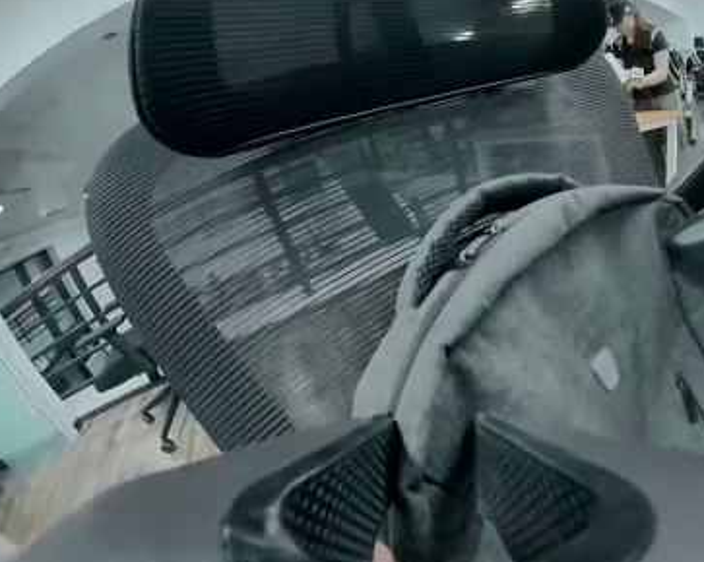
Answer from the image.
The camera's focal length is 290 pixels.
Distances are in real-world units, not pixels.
How much is the distance from the spot at 342,80 to the spot at 383,84?
3 centimeters
Say how much deeper the spot at 342,80 sits than the spot at 590,204.
1. 3 centimeters 2. 6 centimeters 3. 11 centimeters
2
Find the depth of the spot at 264,378.
1. 13 centimeters 2. 19 centimeters
2
Please report the distance between the lens and the spot at 260,260.
1. 39 centimeters 2. 19 centimeters 3. 27 centimeters 4. 57 centimeters
2
Which one is closer to the lens, the spot at 487,349 or the spot at 383,84, in this image?
1. the spot at 383,84 2. the spot at 487,349
2
Estimate the camera's range to the spot at 169,345.
1. 82 centimeters 2. 38 centimeters 3. 18 centimeters
3
